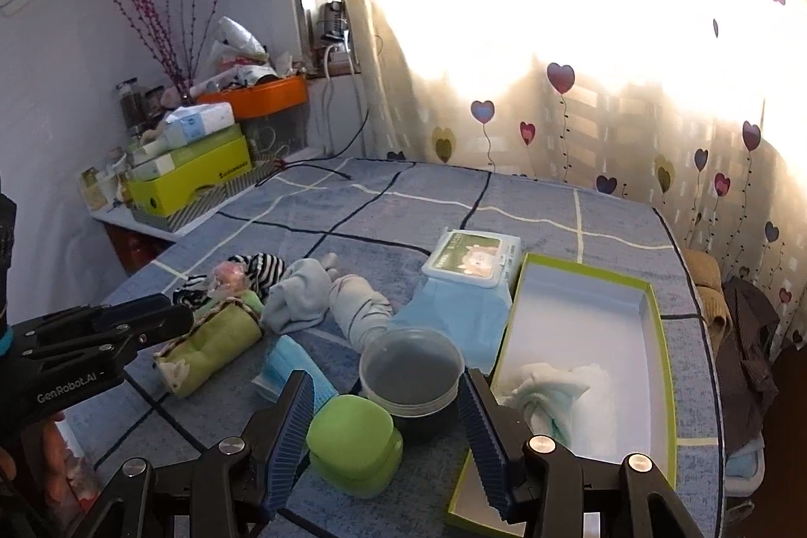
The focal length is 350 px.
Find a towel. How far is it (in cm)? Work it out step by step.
Pixel: (361, 310)
Edge pixels: (339, 325), (375, 291)
Apparent size = √((375 - 339)² + (325 - 291)²) = 50 px
Real size ≈ 4.4 cm
Distance from the camera = focal length × real size / apparent size = 350 × 4.4 / 50 = 30.8 cm
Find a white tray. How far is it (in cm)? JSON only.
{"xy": [573, 315], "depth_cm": 31.6}
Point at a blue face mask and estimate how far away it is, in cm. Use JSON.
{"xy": [286, 356], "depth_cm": 26.9}
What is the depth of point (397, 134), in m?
0.68
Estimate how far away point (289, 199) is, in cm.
59.0
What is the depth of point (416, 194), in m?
0.56
